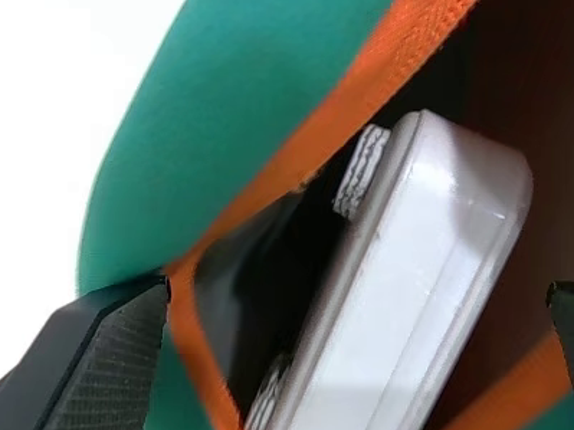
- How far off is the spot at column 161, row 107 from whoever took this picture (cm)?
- Estimated at 8.3 centimeters.
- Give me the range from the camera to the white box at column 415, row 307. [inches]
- Roughly 3.8 inches from the viewpoint.
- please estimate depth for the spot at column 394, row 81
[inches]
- Looks like 3.4 inches.
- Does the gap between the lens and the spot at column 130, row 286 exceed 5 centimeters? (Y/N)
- Y.
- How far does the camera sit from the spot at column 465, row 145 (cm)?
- Roughly 9.7 centimeters from the viewpoint.
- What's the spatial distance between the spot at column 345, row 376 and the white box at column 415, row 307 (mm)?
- Just about 19 millimeters.
